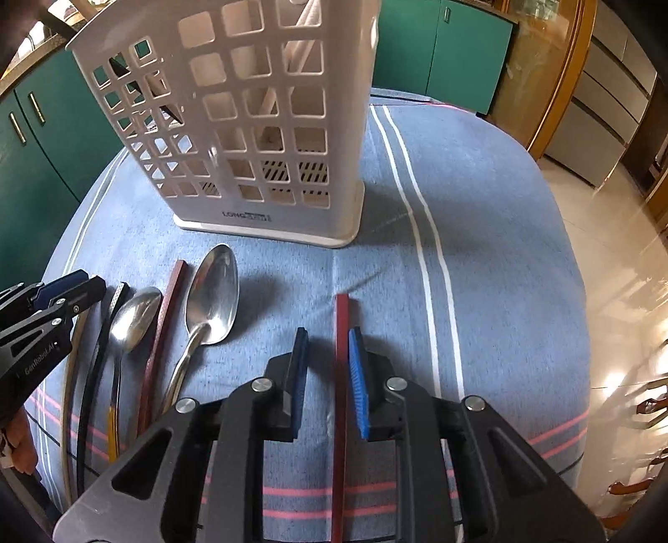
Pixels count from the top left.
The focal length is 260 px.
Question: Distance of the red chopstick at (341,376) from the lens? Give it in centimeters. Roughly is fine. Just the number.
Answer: 12

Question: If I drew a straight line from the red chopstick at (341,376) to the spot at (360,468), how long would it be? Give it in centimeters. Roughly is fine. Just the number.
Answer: 5

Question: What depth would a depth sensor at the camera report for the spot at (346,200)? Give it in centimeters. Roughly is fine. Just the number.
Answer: 12

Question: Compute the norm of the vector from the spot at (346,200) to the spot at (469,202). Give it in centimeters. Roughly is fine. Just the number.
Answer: 11

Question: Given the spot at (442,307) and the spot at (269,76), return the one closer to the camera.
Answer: spot at (269,76)

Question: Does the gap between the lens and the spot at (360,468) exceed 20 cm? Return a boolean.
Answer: False

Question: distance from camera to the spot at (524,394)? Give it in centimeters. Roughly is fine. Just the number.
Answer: 11

